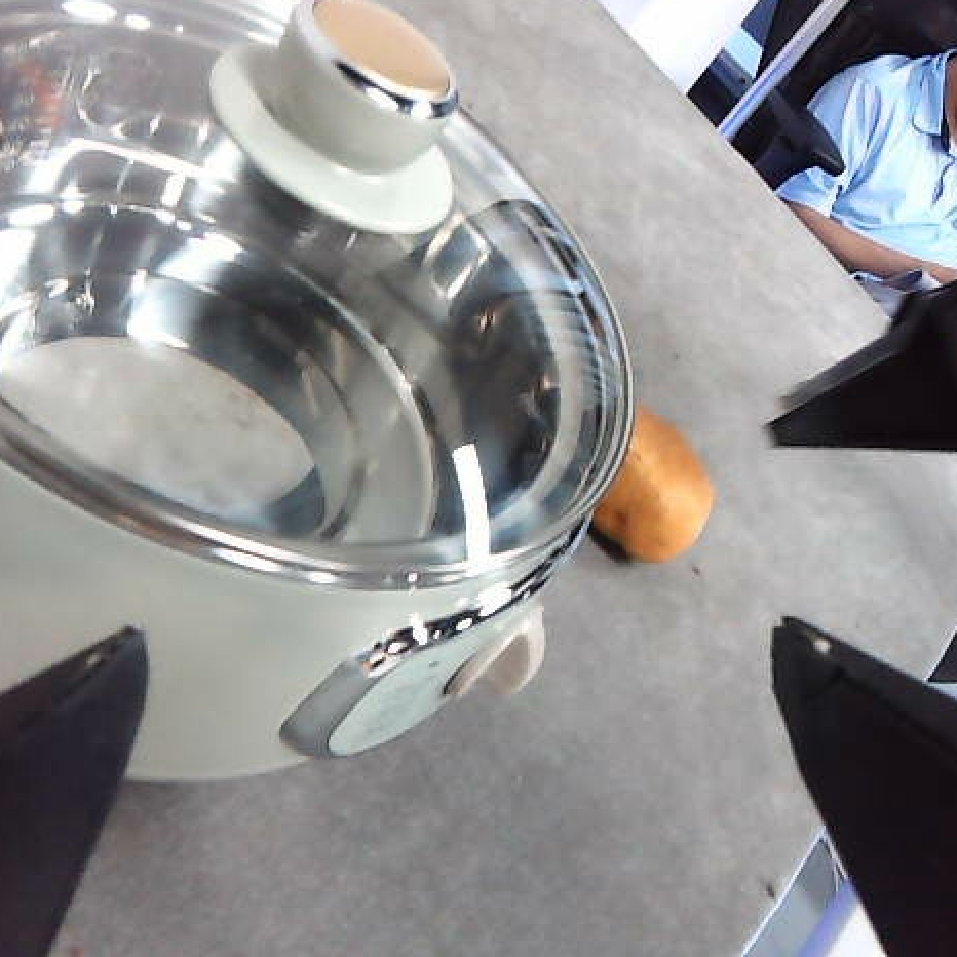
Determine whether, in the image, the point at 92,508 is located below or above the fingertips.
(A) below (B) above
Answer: (B)
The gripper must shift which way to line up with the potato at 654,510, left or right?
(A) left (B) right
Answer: (B)
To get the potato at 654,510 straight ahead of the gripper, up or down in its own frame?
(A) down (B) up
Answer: (A)
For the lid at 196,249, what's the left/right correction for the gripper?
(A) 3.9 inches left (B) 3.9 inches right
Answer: (A)
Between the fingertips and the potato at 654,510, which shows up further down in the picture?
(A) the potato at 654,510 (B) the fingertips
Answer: (B)
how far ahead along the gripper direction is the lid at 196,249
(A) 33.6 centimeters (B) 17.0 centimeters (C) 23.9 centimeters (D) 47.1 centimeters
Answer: (C)
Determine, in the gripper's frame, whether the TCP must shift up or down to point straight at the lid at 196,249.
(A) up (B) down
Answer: (A)
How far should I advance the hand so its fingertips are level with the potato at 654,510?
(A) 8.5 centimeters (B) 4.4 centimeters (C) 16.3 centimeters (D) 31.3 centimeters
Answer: (D)
